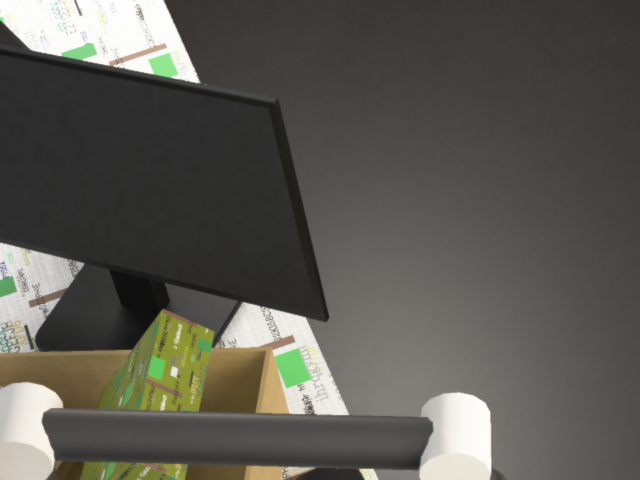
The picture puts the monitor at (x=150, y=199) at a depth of 2.2 metres.
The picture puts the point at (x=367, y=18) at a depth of 3.8 metres.
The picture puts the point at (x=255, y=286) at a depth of 2.2 metres.
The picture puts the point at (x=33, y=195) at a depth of 2.3 metres.
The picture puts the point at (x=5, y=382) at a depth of 2.3 metres.
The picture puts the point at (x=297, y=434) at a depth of 1.7 metres.
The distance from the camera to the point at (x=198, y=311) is 2.4 metres.
